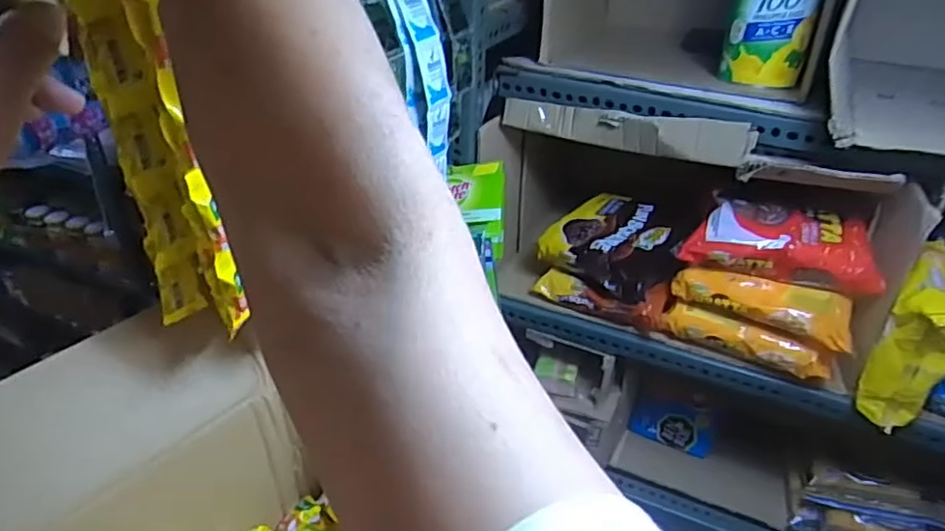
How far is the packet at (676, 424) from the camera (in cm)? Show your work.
Endpoints: (631, 411), (713, 438)
True size ≈ 16.2 cm
Size in the image = √((713 - 631)² + (438 - 411)²) = 86 px
Focal length ≈ 620 px
Depth = focal length · true size / size in the image = 620 · 16.2 / 86 = 116.8 cm
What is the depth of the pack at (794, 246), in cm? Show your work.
Endpoints: (683, 242), (885, 282)
True size ≈ 26.4 cm
Size in the image = √((885 - 683)² + (282 - 242)²) = 206 px
Depth = focal length · true size / size in the image = 620 · 26.4 / 206 = 79.5 cm
